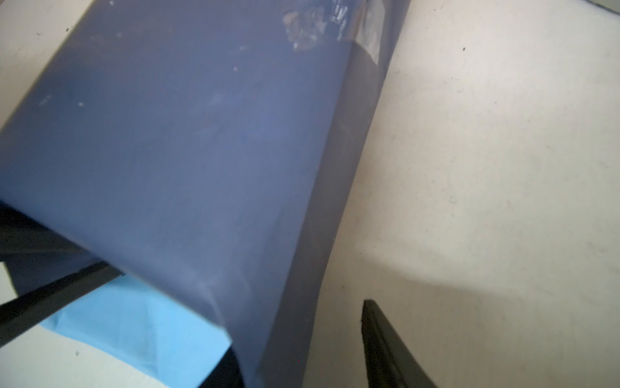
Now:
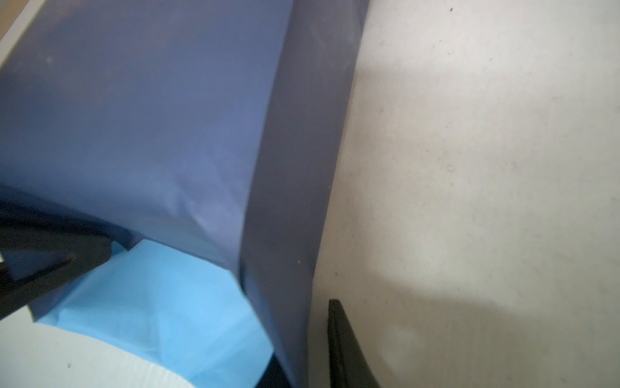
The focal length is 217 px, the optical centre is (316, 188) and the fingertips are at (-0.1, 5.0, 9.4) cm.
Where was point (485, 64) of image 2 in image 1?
[490, 106]
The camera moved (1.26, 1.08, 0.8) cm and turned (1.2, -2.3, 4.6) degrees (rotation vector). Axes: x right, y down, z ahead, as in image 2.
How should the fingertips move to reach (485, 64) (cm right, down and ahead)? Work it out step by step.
Same point in image 1: (490, 106)
Lens distortion: small
Without the rotation = (490, 106) rotated by (-1.2, 2.3, -4.6) degrees = (496, 94)
Shift in y = 94 - 64 = 30 px
Pixels from centre = 94 - 188 = -94 px
Depth = (focal length * move down - pixels from centre * move ahead) / shift = (217 * 1.08 - (-94) * 0.8) / 30 = (234.36 - (-75.2)) / 30 = 309.56 / 30 = 10.3 cm
Right of the camera ≈ 8.0 cm
Down from the camera ≈ -5.5 cm
From the fingertips = (right, down, depth) - fingertips = (8.0, -5.5, 10.3) - (-0.1, 5.0, 9.4) = (8.1, -10.5, 0.9) cm
Is that point where the fingertips would close? no
